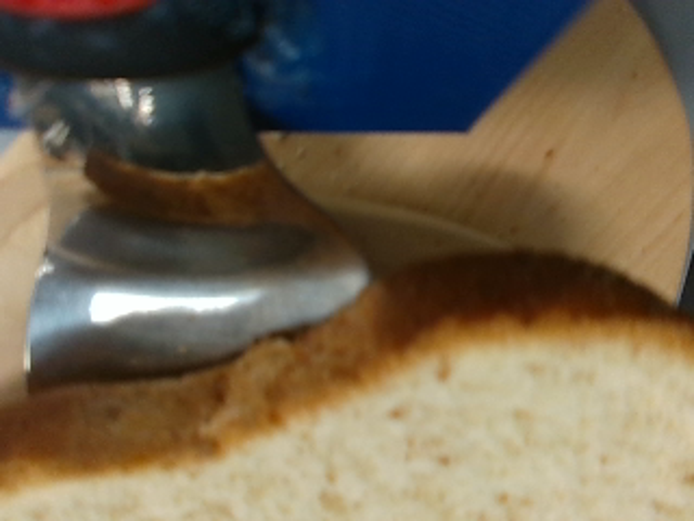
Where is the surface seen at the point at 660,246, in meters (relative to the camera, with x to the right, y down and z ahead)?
(0.060, -0.002, 0.132)

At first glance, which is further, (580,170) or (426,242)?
(580,170)

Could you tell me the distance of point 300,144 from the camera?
0.373ft

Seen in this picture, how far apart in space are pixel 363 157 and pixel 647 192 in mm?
57

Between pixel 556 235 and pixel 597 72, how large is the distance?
3.1 cm

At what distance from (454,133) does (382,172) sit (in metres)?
0.015

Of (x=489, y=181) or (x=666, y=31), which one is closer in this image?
(x=489, y=181)

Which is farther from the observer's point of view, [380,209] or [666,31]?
[666,31]

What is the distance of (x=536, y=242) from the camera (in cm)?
12.6

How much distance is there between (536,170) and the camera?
0.407 feet

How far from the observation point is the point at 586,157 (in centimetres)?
12.6

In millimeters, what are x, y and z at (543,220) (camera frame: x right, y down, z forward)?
(35, -7, 126)

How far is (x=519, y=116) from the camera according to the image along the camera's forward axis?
12.1 centimetres

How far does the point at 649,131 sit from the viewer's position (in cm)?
12.7

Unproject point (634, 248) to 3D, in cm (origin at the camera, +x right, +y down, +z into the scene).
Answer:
(5.4, -0.2, 13.1)

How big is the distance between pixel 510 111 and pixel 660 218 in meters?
0.038

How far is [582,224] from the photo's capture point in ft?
0.419

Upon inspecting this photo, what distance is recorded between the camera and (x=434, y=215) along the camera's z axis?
4.77 inches

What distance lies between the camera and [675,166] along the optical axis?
13.0 centimetres
